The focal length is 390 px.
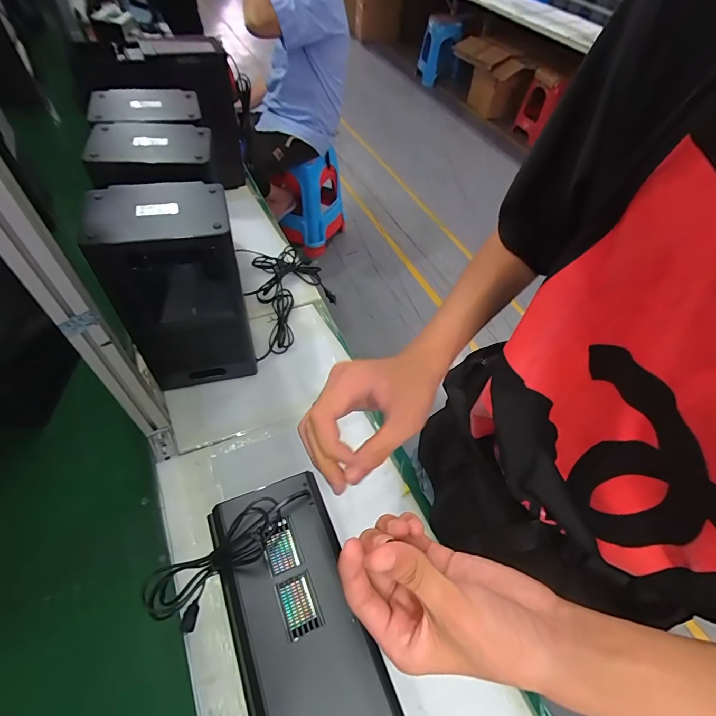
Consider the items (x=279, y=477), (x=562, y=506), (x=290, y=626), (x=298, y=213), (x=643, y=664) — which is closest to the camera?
(x=643, y=664)

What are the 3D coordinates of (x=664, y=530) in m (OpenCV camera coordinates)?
(0.195, 0.110, 0.244)

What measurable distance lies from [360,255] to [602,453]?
2109mm

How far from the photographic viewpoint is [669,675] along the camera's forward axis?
0.700 feet

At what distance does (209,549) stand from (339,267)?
1.656 m

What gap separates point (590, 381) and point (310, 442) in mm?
208

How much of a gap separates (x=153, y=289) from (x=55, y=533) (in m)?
0.409

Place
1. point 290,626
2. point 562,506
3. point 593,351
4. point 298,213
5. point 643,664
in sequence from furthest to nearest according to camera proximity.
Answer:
point 298,213
point 290,626
point 562,506
point 593,351
point 643,664

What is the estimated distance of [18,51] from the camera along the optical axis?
5.640ft

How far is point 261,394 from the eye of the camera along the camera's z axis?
2.651 feet

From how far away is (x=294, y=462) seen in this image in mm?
727

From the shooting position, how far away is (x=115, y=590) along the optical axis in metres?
0.644

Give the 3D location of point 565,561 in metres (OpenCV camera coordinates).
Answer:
(0.183, 0.179, 0.340)

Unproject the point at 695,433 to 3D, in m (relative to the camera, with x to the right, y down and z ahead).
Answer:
(0.178, 0.040, 0.203)

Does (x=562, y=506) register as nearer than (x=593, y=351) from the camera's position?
No

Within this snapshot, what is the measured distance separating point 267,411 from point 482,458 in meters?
0.475

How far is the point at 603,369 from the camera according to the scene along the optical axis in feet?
0.877

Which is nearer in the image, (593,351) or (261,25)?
(593,351)

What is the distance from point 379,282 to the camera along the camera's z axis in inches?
83.09

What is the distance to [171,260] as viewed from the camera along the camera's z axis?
567 millimetres

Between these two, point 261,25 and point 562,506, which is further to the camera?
point 261,25

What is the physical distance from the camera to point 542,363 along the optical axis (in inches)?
12.41

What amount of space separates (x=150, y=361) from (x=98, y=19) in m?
1.905
